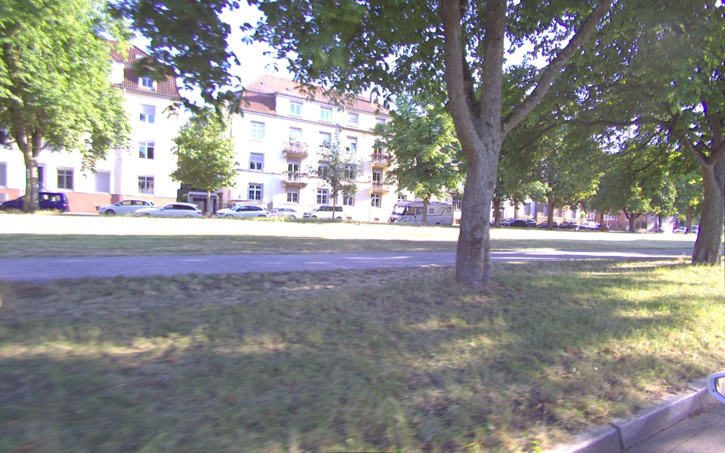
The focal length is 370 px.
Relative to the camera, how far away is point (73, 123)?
21063 mm

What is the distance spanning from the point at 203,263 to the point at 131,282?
1655 mm

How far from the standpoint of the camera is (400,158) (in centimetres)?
3510

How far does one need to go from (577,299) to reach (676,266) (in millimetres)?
7123

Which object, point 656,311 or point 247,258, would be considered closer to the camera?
point 656,311

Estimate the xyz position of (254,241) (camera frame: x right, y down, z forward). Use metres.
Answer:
(-3.72, 0.38, 12.51)

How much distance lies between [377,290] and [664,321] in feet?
13.5

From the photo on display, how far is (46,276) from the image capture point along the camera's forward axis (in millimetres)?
5245

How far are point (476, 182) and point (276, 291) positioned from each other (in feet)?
11.7

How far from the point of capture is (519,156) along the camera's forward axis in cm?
1098

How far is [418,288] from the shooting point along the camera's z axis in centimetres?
586

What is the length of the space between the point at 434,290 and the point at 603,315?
2.41 metres

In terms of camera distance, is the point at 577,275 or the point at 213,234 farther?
the point at 213,234

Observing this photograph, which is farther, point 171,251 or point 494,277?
point 171,251

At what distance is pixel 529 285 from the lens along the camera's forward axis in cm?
660

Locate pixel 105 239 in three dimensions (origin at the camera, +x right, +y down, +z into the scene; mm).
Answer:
(-7592, 284, 10880)

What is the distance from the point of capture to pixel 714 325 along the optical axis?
517 centimetres

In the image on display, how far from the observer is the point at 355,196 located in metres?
48.0

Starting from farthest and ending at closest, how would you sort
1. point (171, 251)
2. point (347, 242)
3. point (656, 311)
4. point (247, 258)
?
point (347, 242) > point (171, 251) > point (247, 258) > point (656, 311)

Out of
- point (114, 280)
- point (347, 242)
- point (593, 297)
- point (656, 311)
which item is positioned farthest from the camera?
point (347, 242)

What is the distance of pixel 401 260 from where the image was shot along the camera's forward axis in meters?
9.01

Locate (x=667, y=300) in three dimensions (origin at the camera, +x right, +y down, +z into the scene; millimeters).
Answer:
(5225, 1187, 6426)

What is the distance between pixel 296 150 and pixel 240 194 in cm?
790
